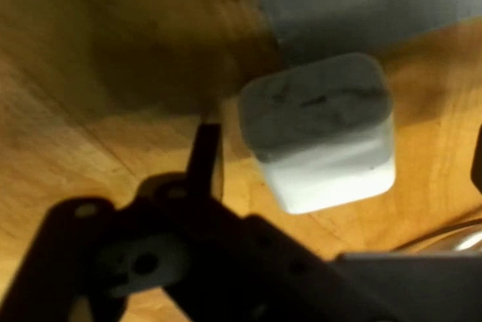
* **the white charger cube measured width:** 4 cm.
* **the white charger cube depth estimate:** 13 cm.
